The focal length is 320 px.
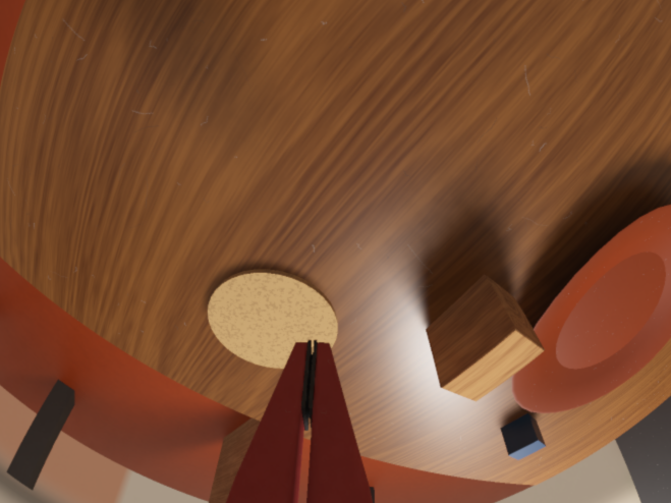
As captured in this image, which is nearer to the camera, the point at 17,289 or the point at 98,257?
the point at 98,257

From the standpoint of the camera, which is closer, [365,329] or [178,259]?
[178,259]

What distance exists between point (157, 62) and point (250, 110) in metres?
0.06

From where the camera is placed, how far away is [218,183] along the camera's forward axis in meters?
0.16

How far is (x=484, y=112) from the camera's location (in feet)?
0.46

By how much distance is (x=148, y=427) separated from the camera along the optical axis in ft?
6.48

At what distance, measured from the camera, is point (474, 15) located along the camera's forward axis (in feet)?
0.37

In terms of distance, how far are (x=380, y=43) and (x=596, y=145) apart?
138 mm

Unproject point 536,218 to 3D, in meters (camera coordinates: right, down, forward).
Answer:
(0.120, -0.020, 0.168)

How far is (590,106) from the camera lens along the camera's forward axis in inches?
5.12

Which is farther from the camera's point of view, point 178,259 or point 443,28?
point 178,259

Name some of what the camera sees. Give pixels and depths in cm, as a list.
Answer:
- coaster (270, 316): 20.3 cm
- block (481, 341): 16.2 cm
- cube (522, 437): 27.1 cm
- plate (613, 314): 20.6 cm

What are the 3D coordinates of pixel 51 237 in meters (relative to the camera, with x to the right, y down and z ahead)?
(-0.215, -0.010, 0.179)

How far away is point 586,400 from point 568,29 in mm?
344

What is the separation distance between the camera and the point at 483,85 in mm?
132

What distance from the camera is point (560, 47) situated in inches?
4.56

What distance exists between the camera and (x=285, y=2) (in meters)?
0.11

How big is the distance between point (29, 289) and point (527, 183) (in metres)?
2.22
